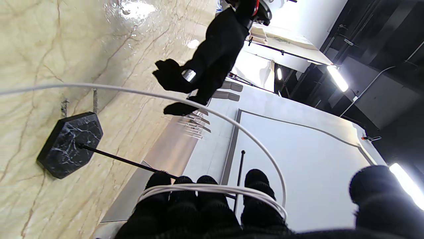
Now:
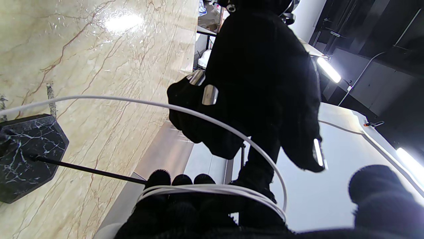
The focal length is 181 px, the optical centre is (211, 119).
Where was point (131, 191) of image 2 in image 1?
[139, 176]
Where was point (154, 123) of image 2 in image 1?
[165, 118]
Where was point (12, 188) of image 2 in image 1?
[64, 167]
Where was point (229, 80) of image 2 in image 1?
moved
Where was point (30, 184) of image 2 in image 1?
[76, 166]
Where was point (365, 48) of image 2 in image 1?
[377, 60]
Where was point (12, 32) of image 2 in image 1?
[78, 52]
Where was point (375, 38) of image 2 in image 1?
[388, 51]
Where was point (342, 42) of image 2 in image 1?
[354, 51]
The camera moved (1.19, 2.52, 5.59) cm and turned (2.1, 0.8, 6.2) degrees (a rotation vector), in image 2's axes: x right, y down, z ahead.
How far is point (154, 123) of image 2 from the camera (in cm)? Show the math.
Same point in image 1: (165, 118)
Lens distortion: small
Without the rotation = (165, 118) rotated by (-2.1, -0.8, -6.2) degrees = (163, 130)
Shift in x = 163 − 154 = 9 px, too small to triangulate
Depth ≈ 61.6 cm
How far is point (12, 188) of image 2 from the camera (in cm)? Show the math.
Same point in image 1: (64, 167)
Lens distortion: too large to triangulate
Depth ≈ 18.2 cm
